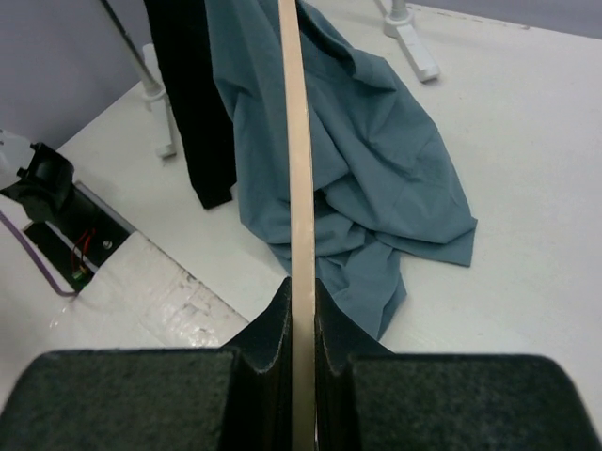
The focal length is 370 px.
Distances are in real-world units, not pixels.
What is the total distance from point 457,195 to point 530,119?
0.201 metres

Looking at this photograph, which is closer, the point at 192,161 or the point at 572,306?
the point at 572,306

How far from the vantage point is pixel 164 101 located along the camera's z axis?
72.9 cm

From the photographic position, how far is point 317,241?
460mm

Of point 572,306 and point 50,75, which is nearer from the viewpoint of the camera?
point 572,306

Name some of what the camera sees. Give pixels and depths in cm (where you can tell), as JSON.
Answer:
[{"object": "hanger", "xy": [295, 141]}, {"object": "limp matte black garment", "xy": [182, 85], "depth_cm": 48.2}]

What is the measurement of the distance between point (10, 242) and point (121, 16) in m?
0.513

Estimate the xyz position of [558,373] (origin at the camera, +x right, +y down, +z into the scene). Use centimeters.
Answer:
(2.3, 1.3, 3.4)

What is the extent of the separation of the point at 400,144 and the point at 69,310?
52.8 cm

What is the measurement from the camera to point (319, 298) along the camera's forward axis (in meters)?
0.116

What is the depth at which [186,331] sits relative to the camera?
48.4cm

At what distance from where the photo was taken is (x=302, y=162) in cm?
11.6

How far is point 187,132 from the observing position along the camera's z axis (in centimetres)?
51.3

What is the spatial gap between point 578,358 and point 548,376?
454 mm

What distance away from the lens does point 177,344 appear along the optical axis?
0.476m

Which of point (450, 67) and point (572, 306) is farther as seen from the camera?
point (450, 67)

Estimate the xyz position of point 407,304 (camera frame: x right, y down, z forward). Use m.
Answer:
(0.120, 0.089, 0.448)

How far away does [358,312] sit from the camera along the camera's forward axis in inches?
16.00
